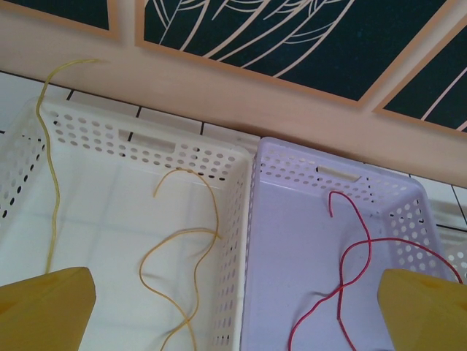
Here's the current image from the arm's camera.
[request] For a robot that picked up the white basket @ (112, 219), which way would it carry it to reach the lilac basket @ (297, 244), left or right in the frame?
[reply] right
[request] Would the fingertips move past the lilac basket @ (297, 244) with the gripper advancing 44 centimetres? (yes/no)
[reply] yes
